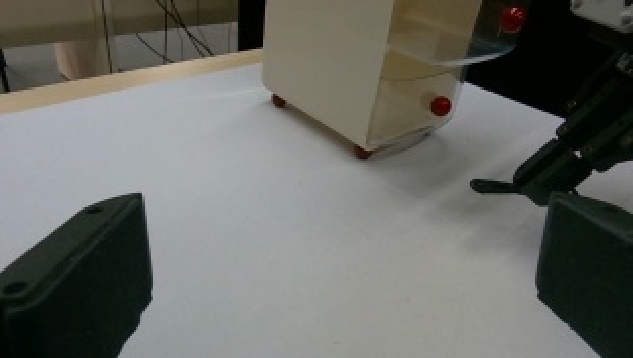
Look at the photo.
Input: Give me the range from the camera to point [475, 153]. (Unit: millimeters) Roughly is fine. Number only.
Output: 445
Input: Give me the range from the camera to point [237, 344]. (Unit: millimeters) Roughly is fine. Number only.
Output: 225
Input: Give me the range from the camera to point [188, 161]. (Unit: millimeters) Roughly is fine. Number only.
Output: 362
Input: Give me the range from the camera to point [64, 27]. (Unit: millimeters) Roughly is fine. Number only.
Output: 1283
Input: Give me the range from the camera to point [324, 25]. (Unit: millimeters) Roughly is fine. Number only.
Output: 367
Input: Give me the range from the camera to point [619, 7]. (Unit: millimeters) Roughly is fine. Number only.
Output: 250
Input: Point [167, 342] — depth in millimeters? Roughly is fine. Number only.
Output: 220
